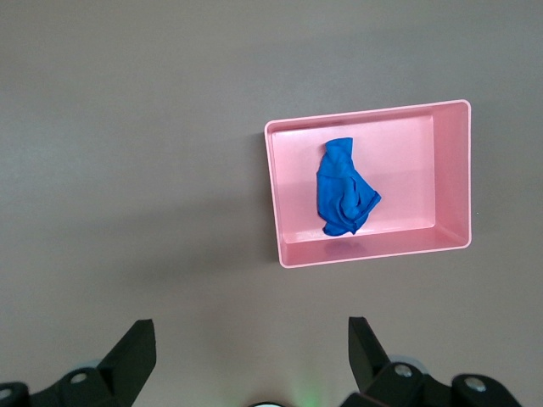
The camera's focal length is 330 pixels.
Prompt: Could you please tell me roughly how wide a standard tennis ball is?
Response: A standard tennis ball is about 6.7 centimetres in diameter.

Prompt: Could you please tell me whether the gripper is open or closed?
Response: It is open.

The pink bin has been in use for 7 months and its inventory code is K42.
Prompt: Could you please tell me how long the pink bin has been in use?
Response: The pink bin has been in use for 7 months.

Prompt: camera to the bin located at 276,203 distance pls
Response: 0.563 meters

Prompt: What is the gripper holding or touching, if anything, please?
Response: Nothing at all.

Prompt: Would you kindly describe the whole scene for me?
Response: A pink rectangular bin sits on a plain grey surface, with a crumpled blue cloth inside it. Two black gripper fingers reach in from the bottom of the view, set apart from each other.

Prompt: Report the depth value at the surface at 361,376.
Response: 0.128 meters

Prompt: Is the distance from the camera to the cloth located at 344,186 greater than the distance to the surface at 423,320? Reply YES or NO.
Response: NO

